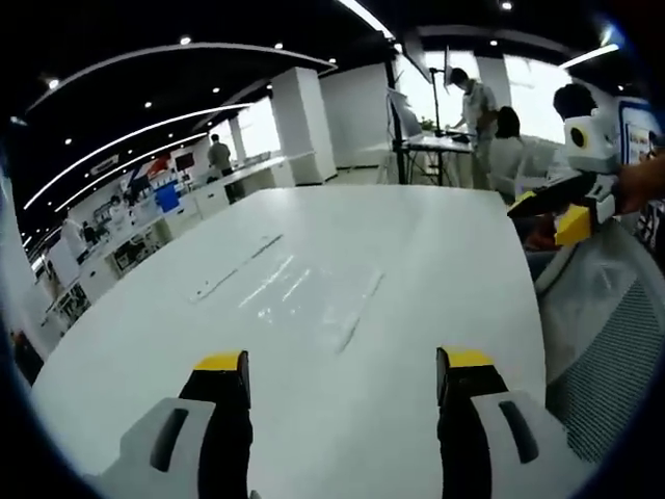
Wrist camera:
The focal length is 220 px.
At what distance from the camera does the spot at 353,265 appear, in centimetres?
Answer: about 40.2 centimetres
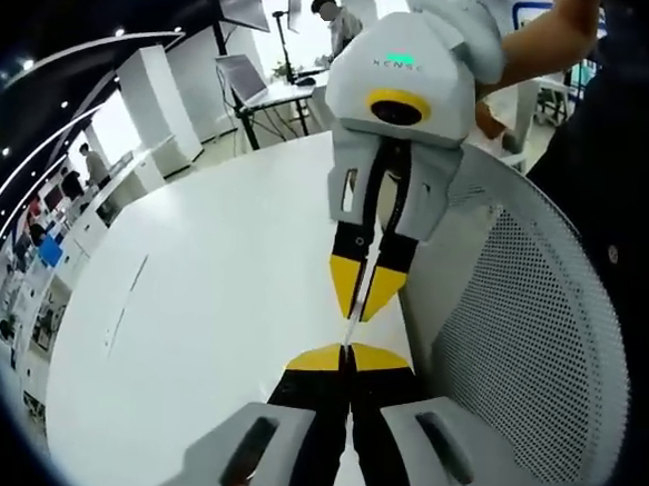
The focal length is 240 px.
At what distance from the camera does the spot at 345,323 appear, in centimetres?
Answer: about 27.0 centimetres
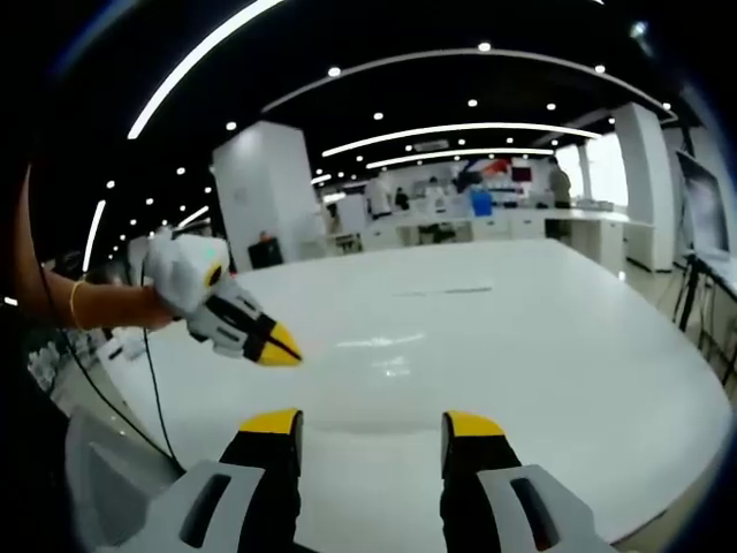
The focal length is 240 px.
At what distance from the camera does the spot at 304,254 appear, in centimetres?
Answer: about 272.7 centimetres
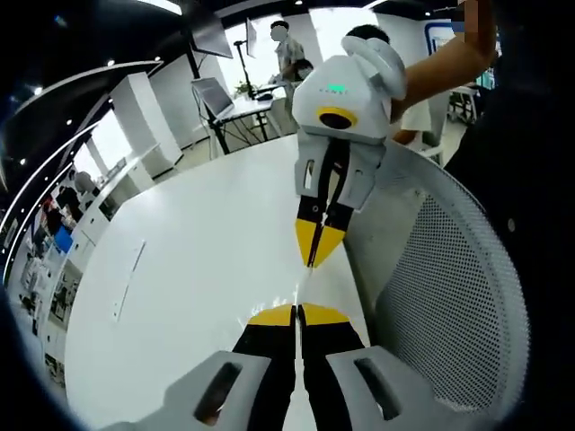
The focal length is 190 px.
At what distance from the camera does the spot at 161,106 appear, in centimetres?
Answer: about 330.3 centimetres
